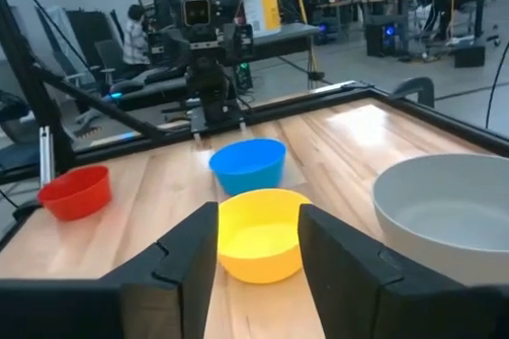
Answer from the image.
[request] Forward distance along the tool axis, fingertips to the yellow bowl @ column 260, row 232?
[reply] Something like 23.9cm.
